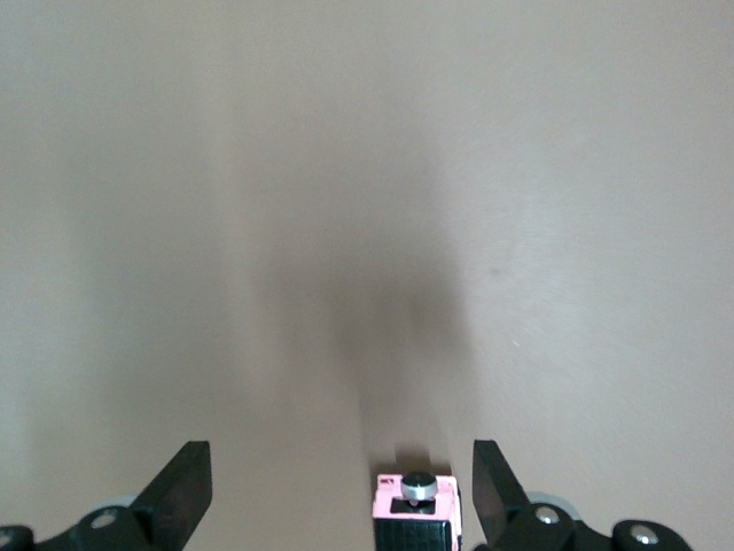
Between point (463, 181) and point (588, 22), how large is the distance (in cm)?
11.1

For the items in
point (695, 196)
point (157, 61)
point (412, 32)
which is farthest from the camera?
point (157, 61)

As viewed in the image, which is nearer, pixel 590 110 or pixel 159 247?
pixel 590 110

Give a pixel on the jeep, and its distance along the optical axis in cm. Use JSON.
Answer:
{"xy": [414, 517], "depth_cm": 23.7}

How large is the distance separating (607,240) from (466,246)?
3.11 inches

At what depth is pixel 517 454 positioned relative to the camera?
267mm

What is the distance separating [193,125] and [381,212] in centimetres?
14.0

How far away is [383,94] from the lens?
0.27 metres

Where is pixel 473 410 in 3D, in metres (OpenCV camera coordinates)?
(0.062, 0.079, 0.270)

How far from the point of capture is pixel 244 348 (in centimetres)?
29.5

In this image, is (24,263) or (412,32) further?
(24,263)

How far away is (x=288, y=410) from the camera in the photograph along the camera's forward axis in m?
0.29

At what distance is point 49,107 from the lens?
313 mm

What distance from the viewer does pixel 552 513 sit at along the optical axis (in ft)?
0.34

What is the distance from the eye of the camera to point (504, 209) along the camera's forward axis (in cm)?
26.1

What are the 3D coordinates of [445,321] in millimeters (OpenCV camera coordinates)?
(46, 25, 271)

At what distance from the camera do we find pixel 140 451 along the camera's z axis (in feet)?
1.03

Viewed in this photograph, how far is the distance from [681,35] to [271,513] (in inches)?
14.90
